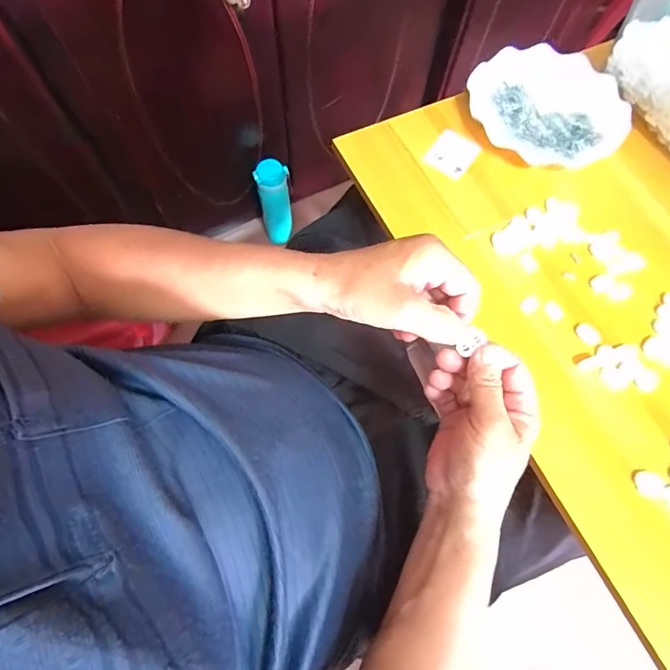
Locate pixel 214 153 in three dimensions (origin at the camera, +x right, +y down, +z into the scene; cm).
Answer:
(-24.5, -37.0, 83.6)

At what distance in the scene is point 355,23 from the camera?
70.4cm

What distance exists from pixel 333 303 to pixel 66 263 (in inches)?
8.36

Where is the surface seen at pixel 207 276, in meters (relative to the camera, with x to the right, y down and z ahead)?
(-0.097, -0.044, 0.315)

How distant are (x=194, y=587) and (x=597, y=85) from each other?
658 mm

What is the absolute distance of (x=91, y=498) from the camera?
0.632 feet

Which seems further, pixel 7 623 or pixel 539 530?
pixel 539 530

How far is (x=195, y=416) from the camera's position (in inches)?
10.66

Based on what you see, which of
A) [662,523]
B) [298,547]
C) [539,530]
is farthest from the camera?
[539,530]

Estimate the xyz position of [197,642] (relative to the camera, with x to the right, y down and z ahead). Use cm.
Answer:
(-6.4, 14.3, 19.1)

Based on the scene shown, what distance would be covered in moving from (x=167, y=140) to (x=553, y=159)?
68.1 centimetres

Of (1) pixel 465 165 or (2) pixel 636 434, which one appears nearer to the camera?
(2) pixel 636 434

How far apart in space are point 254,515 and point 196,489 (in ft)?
0.130

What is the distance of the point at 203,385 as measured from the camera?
29.0cm

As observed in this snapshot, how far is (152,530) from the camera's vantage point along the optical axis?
0.207 meters

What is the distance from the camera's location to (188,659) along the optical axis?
18.3 centimetres

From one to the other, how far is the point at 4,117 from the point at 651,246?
2.565 feet

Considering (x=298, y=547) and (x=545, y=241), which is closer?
(x=298, y=547)

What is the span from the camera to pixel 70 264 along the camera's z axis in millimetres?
320

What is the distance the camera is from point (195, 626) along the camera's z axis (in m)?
0.195

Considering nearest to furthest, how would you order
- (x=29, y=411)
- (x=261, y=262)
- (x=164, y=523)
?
1. (x=29, y=411)
2. (x=164, y=523)
3. (x=261, y=262)

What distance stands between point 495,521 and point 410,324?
0.146m

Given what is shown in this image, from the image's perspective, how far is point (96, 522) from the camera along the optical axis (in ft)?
0.617
